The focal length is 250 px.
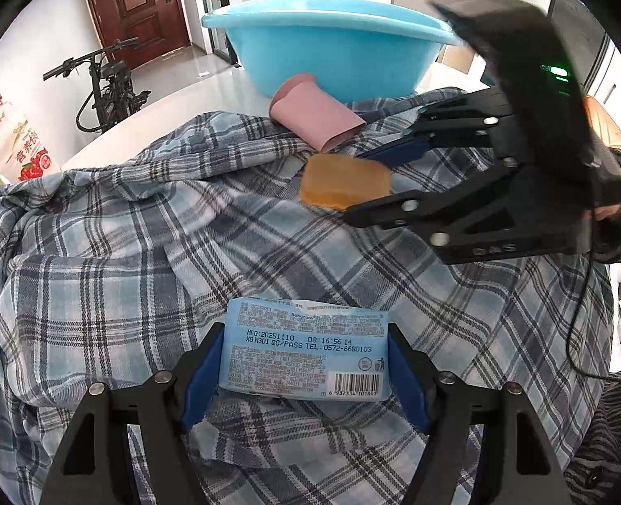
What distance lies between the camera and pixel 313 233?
0.165 m

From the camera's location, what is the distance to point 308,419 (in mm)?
96

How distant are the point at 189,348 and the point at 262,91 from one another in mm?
277

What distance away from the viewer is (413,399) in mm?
69

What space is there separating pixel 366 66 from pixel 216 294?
0.725ft

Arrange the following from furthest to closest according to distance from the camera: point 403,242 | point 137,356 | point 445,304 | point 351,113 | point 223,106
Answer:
1. point 223,106
2. point 351,113
3. point 403,242
4. point 445,304
5. point 137,356

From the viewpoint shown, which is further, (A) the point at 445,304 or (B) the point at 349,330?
(A) the point at 445,304

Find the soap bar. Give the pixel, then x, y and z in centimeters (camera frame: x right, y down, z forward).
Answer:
(344, 182), at (2.3, -4.7, 16.2)

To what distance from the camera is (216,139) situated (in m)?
0.183

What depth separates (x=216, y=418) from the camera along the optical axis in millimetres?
87

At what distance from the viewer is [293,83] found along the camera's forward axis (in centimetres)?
16.9

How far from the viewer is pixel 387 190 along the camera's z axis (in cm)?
15.8

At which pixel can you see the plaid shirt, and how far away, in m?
(113, 262), 0.136 m

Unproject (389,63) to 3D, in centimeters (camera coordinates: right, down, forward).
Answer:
(7.2, -17.1, 17.2)

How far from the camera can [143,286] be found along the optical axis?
0.137 meters

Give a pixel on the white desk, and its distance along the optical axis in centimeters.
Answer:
(174, 106), 26.6 centimeters

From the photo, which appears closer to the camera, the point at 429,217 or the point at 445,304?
the point at 429,217

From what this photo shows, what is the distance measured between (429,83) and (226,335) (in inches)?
17.94

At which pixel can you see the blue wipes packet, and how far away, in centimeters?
(305, 348), 9.8 centimeters

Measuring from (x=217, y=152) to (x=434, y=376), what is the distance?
19.9 centimetres

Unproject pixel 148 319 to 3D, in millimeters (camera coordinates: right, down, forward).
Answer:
(-100, 41, 128)
